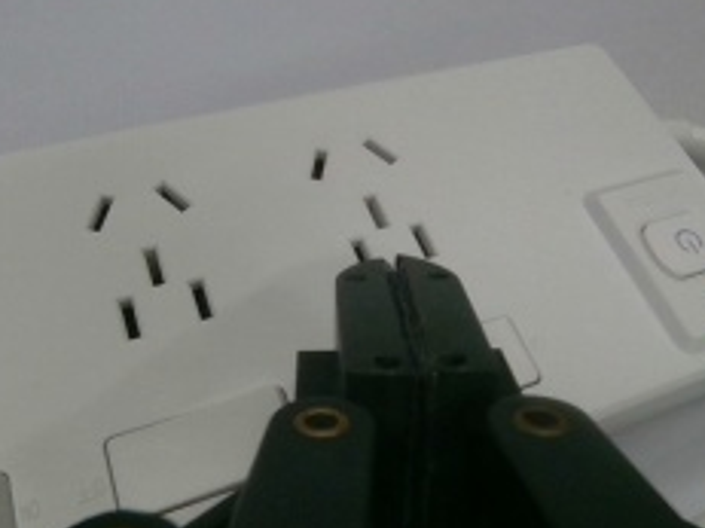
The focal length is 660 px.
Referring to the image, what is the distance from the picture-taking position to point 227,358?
0.11 meters

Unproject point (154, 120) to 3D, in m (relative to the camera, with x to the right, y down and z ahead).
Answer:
(-0.051, -0.037, 0.169)

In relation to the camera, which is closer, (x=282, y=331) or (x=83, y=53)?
(x=282, y=331)

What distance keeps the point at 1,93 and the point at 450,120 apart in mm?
114

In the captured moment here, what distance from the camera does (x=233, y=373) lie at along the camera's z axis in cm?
11.1

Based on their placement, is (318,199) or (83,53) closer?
(318,199)

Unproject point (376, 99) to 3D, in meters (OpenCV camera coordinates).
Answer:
(0.005, -0.037, 0.149)

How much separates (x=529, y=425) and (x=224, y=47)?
149 mm

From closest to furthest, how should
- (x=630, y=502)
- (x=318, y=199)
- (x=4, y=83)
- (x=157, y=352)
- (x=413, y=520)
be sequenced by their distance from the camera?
1. (x=630, y=502)
2. (x=413, y=520)
3. (x=157, y=352)
4. (x=318, y=199)
5. (x=4, y=83)

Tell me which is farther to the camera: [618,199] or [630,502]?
[618,199]

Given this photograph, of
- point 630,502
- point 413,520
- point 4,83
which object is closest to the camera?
point 630,502

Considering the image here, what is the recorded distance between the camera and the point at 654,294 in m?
0.13

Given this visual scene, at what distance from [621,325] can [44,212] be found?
111 millimetres

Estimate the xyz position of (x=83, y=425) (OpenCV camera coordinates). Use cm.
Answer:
(-4.3, 2.6, 10.3)

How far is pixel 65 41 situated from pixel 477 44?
4.64 inches

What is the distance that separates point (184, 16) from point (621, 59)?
5.16 inches

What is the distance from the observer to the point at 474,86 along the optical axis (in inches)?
6.12

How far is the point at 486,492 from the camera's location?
0.07 meters

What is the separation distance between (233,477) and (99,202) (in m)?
0.06

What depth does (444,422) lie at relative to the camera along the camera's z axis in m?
0.08

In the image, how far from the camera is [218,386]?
110 millimetres

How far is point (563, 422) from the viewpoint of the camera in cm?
7.2

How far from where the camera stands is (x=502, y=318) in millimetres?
124
